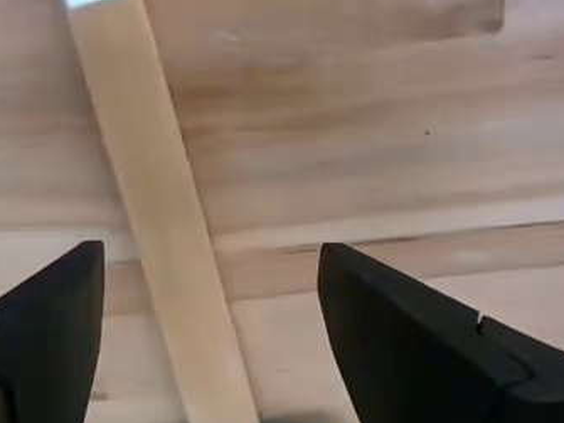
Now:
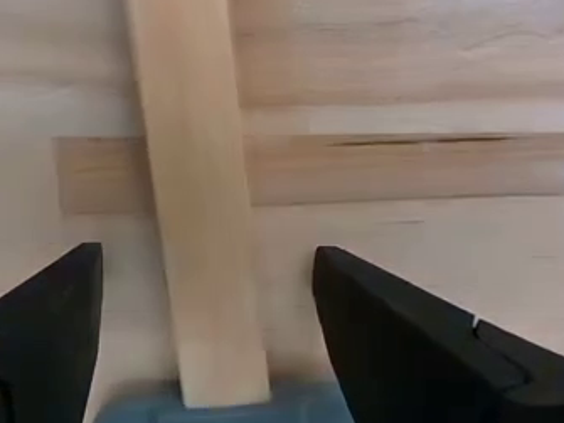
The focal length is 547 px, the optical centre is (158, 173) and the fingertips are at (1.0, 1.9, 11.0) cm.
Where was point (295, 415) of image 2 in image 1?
out of view
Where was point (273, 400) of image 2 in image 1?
out of view
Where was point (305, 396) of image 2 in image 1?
out of view
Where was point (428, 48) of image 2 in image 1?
[347, 180]
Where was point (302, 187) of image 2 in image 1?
[265, 284]
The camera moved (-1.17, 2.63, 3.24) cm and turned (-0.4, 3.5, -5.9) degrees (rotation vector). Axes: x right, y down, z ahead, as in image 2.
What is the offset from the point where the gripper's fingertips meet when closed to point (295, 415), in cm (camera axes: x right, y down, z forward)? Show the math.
Match in image 1: out of view, so can't triangulate
Depth ≈ 11.6 cm
Right of the camera = (x - centre x) · depth / focal length = (295 - 158) · 11.6 / 547 = 2.9 cm
Down from the camera = (y - centre y) · depth / focal length = (415 - 173) · 11.6 / 547 = 5.1 cm
From the fingertips = (right, down, depth) - fingertips = (2.9, 5.1, 11.6) - (1.0, 1.9, 11.0) = (1.9, 3.2, 0.6) cm
If I closed now, would that point be between the fingertips? no
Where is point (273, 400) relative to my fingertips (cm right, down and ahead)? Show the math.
Match in image 1: out of view, so can't triangulate
Depth ≈ 11.7 cm
Right of the camera = (x - centre x) · depth / focal length = (273 - 158) · 11.7 / 547 = 2.5 cm
Down from the camera = (y - centre y) · depth / focal length = (400 - 173) · 11.7 / 547 = 4.9 cm
From the fingertips = (right, down, depth) - fingertips = (2.5, 4.9, 11.7) - (1.0, 1.9, 11.0) = (1.5, 3.0, 0.7) cm
If I closed now, would that point be between the fingertips? no
